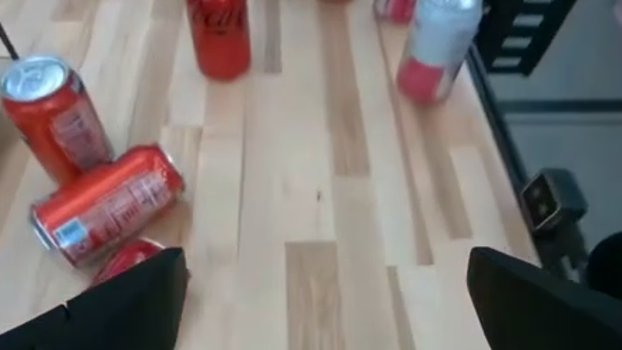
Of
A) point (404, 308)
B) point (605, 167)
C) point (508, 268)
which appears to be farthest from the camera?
point (605, 167)

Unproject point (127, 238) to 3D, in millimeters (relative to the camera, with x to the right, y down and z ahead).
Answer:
(-165, 57, 396)

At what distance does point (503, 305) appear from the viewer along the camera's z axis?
0.09 metres

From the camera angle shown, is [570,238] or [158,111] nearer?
[570,238]

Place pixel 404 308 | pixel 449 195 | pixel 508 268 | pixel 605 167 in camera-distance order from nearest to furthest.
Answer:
pixel 508 268
pixel 404 308
pixel 449 195
pixel 605 167

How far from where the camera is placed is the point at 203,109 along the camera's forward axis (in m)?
0.51

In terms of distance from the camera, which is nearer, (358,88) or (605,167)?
(358,88)

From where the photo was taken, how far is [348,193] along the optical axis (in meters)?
0.45

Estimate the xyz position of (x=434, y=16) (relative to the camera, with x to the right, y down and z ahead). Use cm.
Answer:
(12.0, -15.6, 45.8)

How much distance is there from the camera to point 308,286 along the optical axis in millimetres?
386

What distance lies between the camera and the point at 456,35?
465 mm

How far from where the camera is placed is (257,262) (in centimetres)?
39.6

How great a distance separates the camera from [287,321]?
0.36 metres

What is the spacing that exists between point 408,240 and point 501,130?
19.5cm

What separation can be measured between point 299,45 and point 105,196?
0.34 m

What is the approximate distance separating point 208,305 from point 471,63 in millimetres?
452

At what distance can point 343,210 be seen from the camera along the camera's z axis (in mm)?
439

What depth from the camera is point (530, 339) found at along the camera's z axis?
85 mm

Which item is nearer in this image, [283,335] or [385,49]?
[283,335]

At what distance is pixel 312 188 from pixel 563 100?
194.9 cm

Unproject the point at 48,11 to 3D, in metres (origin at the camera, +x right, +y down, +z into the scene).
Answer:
(-0.354, -0.219, 0.592)

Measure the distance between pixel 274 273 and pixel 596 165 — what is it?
179.4 centimetres

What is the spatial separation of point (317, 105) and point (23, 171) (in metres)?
0.32
